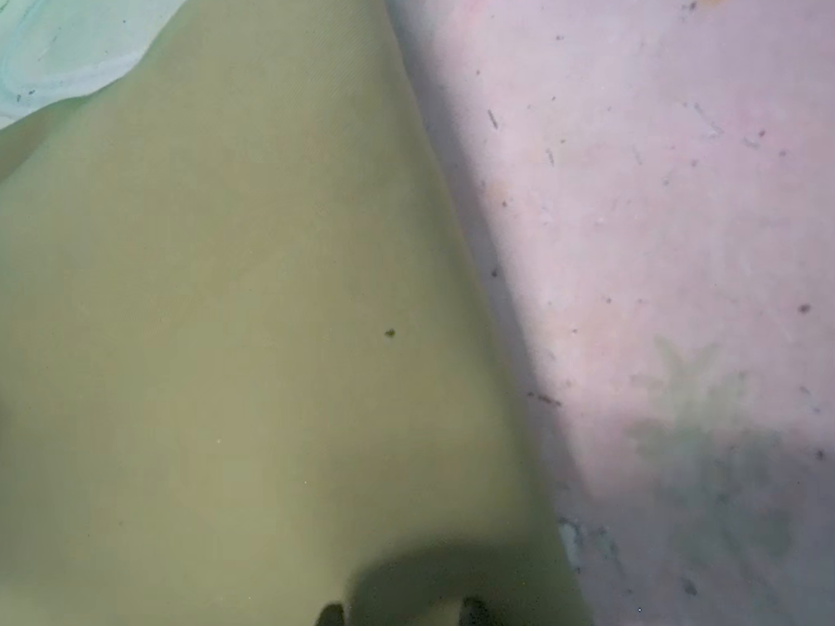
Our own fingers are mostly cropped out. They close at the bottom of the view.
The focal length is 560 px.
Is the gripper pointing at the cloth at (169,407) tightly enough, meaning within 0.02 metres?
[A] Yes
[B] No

B

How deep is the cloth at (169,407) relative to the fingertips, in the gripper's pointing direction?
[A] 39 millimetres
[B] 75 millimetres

A

